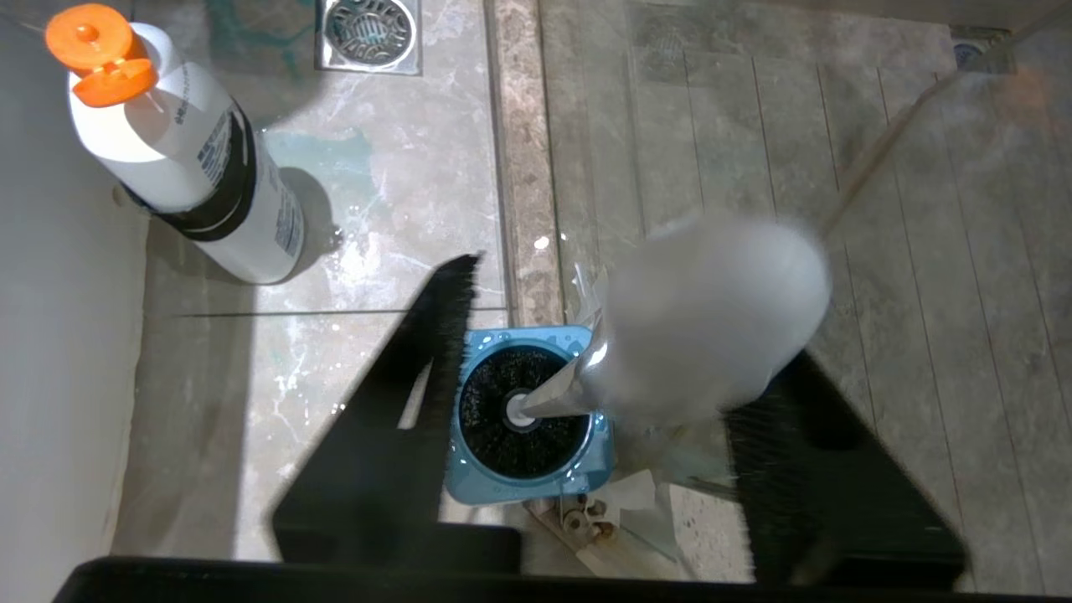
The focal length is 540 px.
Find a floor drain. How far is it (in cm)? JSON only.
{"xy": [368, 28], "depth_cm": 53.7}
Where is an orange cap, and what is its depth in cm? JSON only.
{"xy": [90, 45], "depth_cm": 22.0}
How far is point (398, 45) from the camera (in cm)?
54.1
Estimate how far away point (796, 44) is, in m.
0.634
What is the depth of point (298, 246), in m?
0.460
